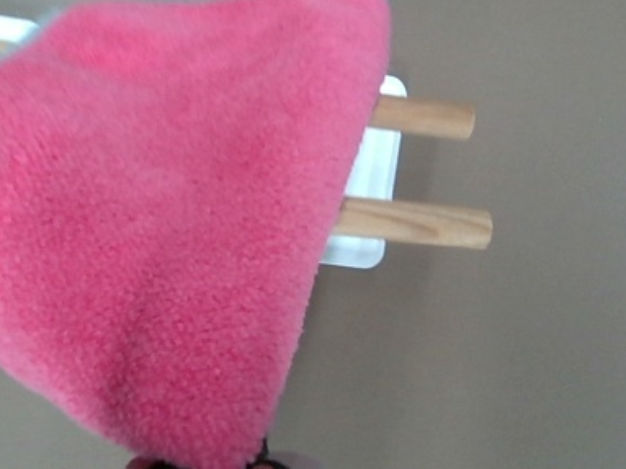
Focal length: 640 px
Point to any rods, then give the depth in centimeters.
column 425, row 120, 25 centimetres

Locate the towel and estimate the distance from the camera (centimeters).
column 154, row 229, 16 centimetres

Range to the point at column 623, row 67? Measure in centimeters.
37 centimetres

